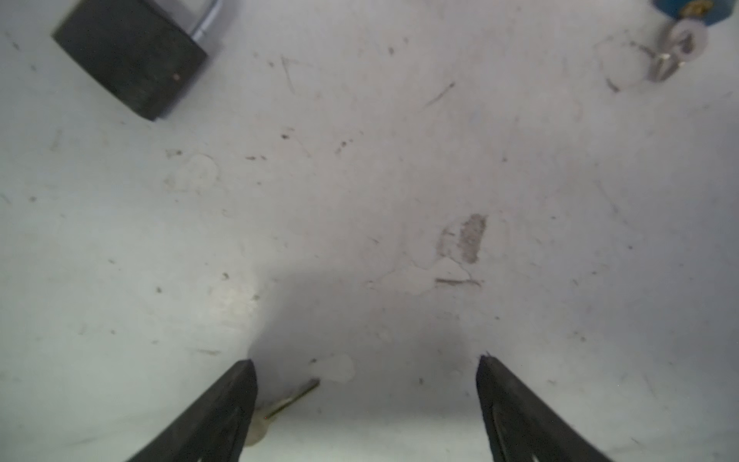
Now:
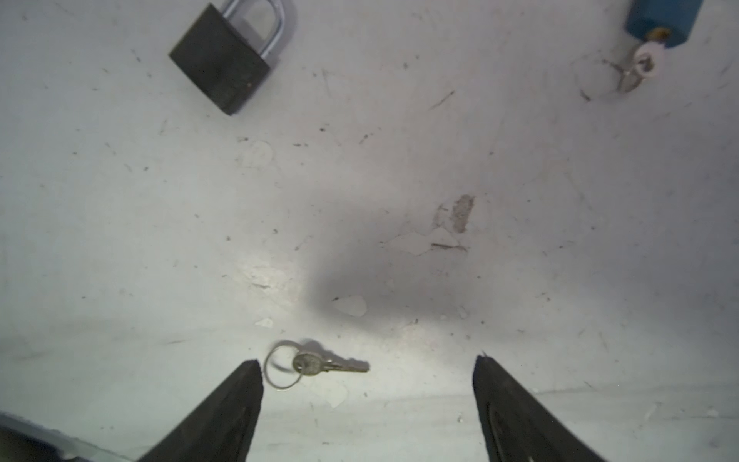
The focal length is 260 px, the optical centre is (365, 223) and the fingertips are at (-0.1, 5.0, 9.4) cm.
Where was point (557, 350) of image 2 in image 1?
[596, 403]
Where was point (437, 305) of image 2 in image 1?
[446, 358]
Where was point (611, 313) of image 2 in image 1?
[656, 350]
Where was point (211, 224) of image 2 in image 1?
[133, 271]
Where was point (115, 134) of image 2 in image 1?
out of view
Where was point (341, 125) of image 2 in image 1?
[311, 130]
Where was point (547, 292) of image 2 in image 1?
[580, 330]
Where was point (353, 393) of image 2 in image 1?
out of view
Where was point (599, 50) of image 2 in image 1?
[625, 30]
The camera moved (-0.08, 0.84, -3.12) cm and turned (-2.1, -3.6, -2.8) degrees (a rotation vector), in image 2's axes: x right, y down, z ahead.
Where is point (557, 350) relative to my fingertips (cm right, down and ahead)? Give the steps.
Match in image 1: (596, 403)
Lens distortion: small
Corrected for the turn = (596, 403) rotated by (2.1, 3.6, 2.8) degrees = (611, 411)
Parallax in y = 411 − 350 = 61 px
Pixels from centre = 411 − 223 = 188 px
Depth = (focal length × move down − pixels from centre × move ahead) / parallax = (260 × 0.84 − 188 × (-3.12)) / 61 = (218.4 − (-586.56)) / 61 = 804.96 / 61 = 13.2 cm
Right of the camera ≈ 9.8 cm
Down from the camera ≈ 6.1 cm
Offset = (right, down, depth) − fingertips = (9.8, 6.1, 13.2) − (-0.1, 5.0, 9.4) = (9.9, 1.1, 3.8) cm
Between the fingers? no
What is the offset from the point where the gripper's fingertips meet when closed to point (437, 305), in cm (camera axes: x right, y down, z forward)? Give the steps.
Match in image 1: (446, 358)
Lens distortion: small
Corrected for the turn = (446, 358) rotated by (2.1, 3.6, 2.8) degrees = (456, 353)
Parallax in y = 353 − 305 = 48 px
Pixels from centre = 353 − 223 = 130 px
Depth = (focal length × move down − pixels from centre × move ahead) / parallax = (260 × 0.84 − 130 × (-3.12)) / 48 = (218.4 − (-405.6)) / 48 = 624 / 48 = 13.0 cm
Right of the camera ≈ 3.6 cm
Down from the camera ≈ 3.8 cm
Offset = (right, down, depth) − fingertips = (3.6, 3.8, 13.0) − (-0.1, 5.0, 9.4) = (3.7, -1.2, 3.6) cm
Between the fingers? no
